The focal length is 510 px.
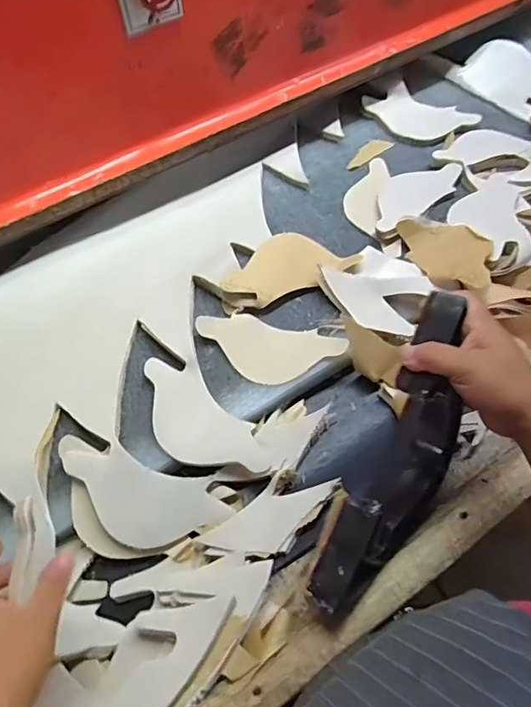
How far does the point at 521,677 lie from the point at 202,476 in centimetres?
34.3

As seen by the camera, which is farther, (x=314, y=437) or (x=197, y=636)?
(x=314, y=437)

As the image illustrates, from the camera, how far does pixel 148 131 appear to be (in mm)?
651

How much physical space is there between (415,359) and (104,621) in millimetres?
359

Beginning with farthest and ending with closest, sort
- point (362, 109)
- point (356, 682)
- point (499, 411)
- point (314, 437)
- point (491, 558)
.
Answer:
1. point (491, 558)
2. point (362, 109)
3. point (314, 437)
4. point (499, 411)
5. point (356, 682)

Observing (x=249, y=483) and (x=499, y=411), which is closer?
(x=499, y=411)

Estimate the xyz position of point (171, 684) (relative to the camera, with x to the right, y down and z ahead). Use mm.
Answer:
(-73, 258, 401)

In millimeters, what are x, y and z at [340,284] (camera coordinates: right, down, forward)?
(84, -78, 571)

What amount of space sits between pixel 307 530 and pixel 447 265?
12.59 inches

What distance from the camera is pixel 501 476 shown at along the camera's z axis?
48.0 cm

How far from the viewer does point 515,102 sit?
75.3cm

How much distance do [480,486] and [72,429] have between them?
405 mm

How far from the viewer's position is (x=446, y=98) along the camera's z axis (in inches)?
30.75

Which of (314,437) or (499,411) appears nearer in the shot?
(499,411)

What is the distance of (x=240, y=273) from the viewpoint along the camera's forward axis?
0.58 metres

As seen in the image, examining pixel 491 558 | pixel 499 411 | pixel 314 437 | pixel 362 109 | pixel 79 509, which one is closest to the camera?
pixel 499 411

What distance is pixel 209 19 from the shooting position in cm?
53.3

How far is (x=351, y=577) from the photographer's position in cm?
39.6

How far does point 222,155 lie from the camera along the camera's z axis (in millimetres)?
681

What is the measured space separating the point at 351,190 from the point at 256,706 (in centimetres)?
57.0

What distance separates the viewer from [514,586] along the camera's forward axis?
48.13 inches

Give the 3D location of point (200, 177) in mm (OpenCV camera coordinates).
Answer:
(-88, -238, 686)

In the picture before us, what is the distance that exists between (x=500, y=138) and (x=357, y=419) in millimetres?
457
